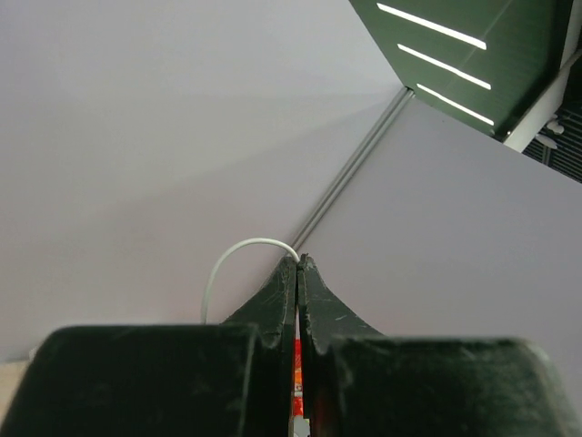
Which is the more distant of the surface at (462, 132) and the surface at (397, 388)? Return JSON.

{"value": "surface at (462, 132)"}

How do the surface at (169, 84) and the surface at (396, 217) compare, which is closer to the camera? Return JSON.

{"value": "surface at (169, 84)"}

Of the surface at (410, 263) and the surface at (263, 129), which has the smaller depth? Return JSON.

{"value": "surface at (263, 129)"}

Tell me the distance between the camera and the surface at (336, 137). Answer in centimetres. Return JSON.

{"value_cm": 97.0}

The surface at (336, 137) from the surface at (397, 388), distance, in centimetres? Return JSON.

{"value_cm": 97.4}

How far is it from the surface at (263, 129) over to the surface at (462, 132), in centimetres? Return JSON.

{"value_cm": 54.1}

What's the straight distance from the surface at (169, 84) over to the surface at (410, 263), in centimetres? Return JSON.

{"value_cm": 72.1}

